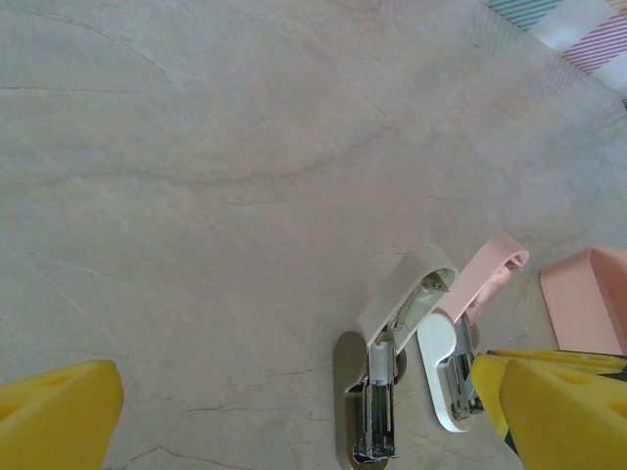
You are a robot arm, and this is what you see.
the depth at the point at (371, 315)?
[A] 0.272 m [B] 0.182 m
[B] 0.182 m
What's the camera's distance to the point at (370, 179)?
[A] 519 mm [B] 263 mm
[B] 263 mm
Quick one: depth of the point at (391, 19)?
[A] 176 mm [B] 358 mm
[B] 358 mm
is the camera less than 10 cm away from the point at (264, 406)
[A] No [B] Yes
[A] No
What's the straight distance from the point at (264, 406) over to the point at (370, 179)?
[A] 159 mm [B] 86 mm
[A] 159 mm
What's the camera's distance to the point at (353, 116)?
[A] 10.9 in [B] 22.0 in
[A] 10.9 in
